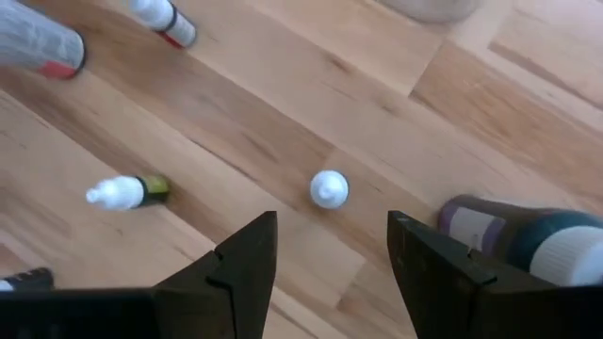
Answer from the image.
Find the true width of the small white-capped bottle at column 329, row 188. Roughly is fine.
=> 2 centimeters
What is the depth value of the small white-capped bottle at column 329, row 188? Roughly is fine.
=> 13 centimeters
